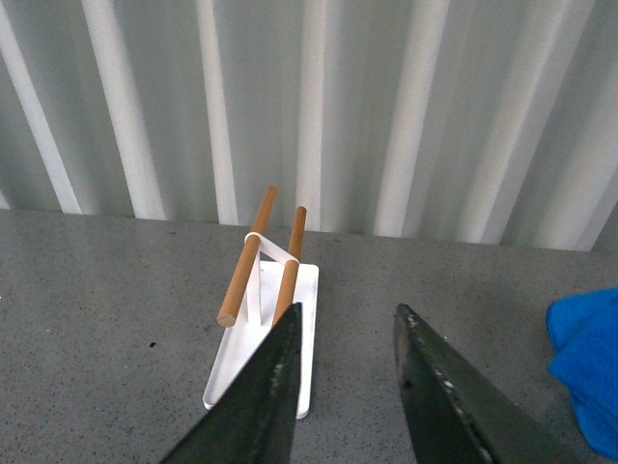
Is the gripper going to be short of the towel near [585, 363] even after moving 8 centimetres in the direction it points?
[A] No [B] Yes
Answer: [B] Yes
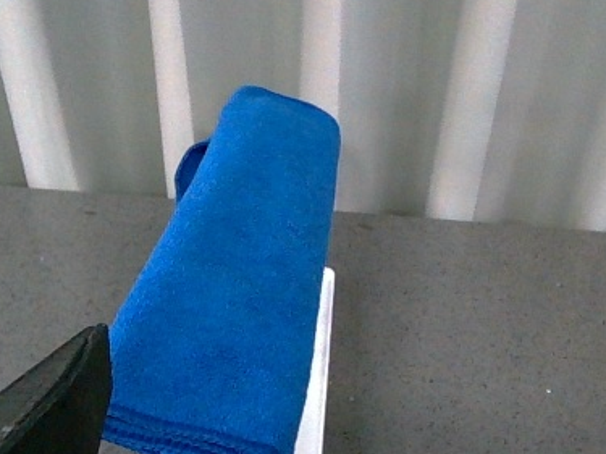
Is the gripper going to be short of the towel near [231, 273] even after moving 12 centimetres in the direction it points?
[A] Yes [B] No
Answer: [A] Yes
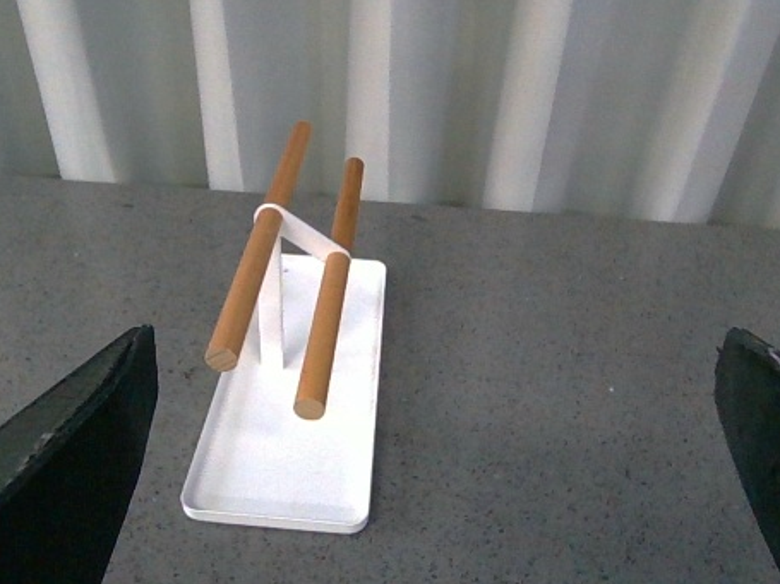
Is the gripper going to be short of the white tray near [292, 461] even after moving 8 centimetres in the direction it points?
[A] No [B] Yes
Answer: [B] Yes
